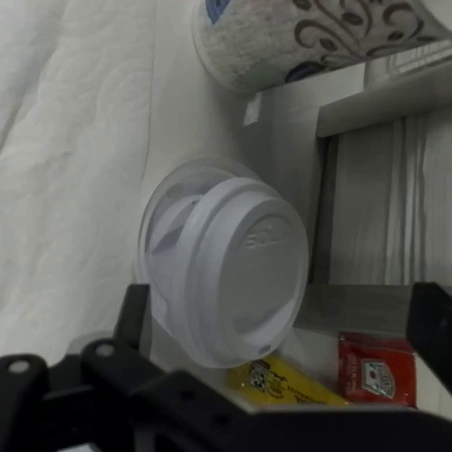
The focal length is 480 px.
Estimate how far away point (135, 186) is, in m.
0.214
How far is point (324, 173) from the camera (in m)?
0.294
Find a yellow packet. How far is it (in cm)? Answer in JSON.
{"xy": [265, 380], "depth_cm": 24.7}
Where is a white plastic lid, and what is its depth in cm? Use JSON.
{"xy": [222, 263], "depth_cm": 17.8}
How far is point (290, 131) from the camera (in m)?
0.278
